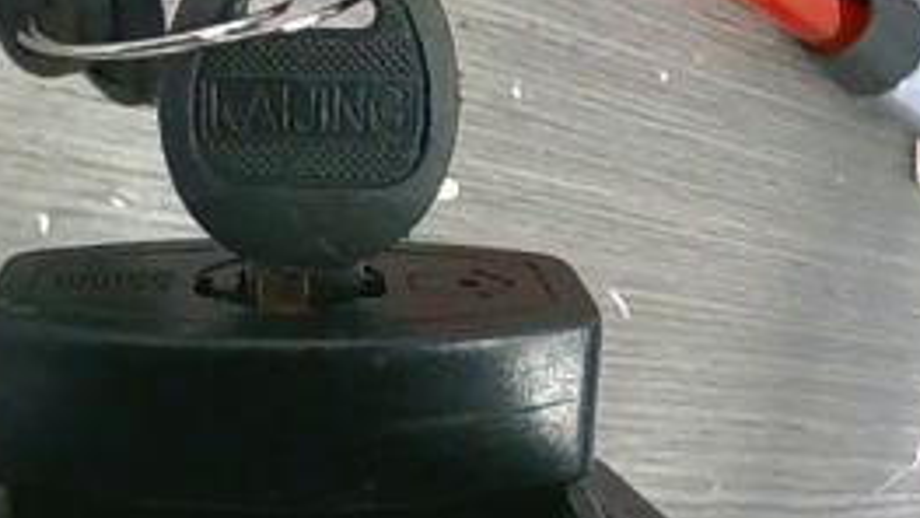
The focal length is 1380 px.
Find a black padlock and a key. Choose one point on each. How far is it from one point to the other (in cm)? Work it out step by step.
Black padlock: at (285, 516), depth: about 12.2 cm
Key: at (309, 145), depth: about 11.9 cm
Gap in the image plane: about 3.3 cm
Depth gap = 12.2 - 11.9 = 0.3 cm
Straight-line distance = sqrt(gap in the image plane^2 + depth gap^2) = sqrt(3.3^2 + 0.3^2) = 3.3 cm
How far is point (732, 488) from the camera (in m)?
0.35
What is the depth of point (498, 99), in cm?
27.1
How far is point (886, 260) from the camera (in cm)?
37.1
